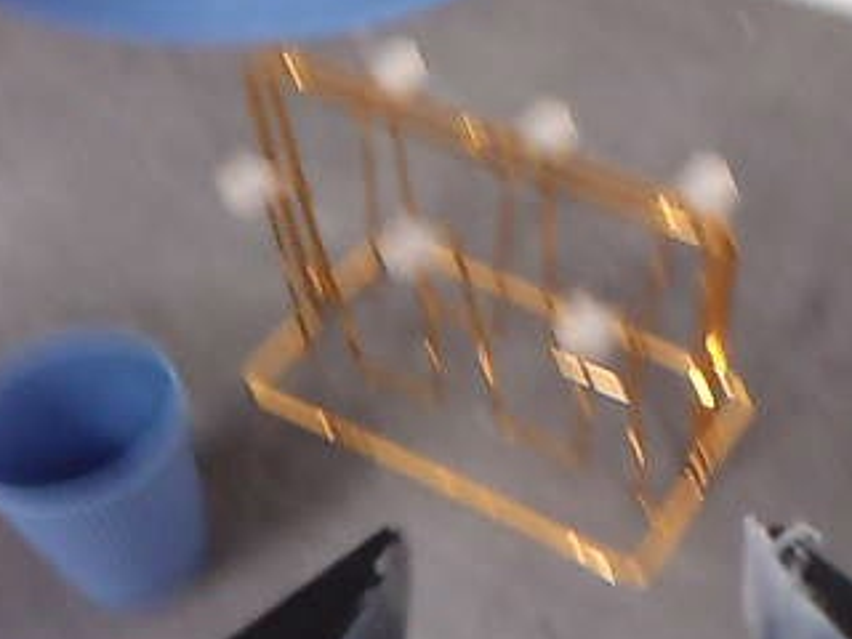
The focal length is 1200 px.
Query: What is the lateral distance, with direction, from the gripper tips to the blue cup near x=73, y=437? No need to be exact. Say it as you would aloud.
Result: Left: two hundred nineteen millimetres
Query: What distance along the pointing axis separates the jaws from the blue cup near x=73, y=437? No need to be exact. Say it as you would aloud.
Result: Three hundred thirty-nine millimetres
